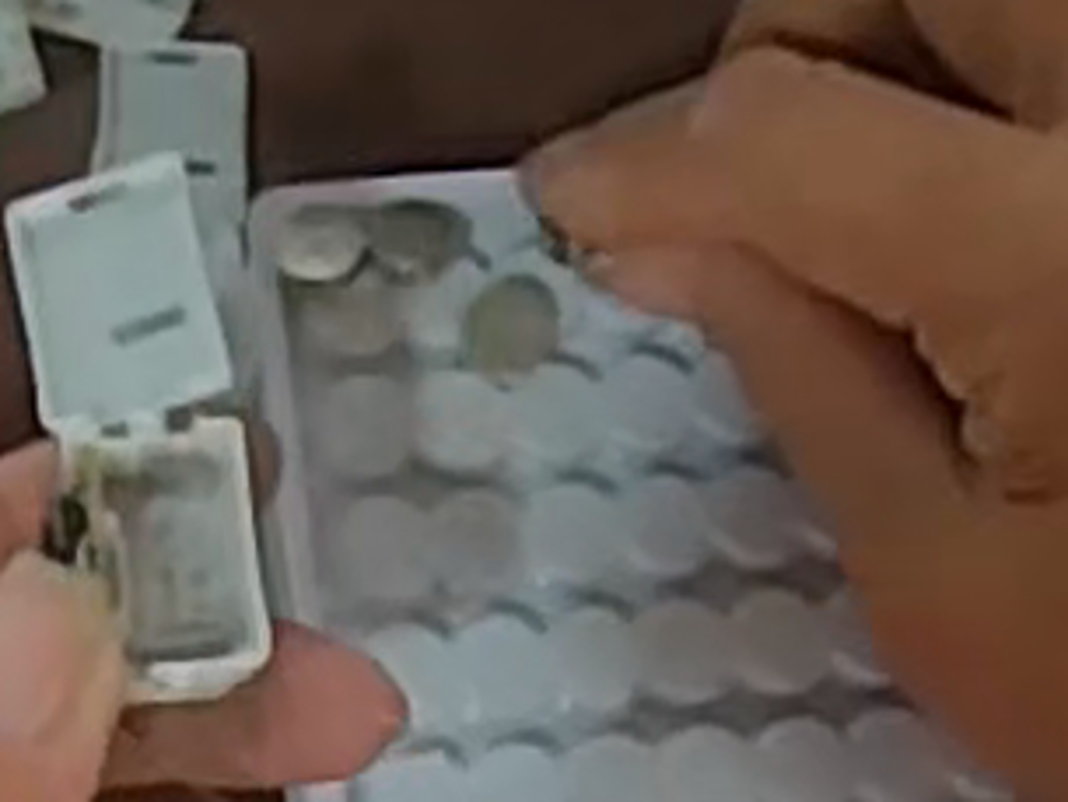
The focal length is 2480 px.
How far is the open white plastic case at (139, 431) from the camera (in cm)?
24.8
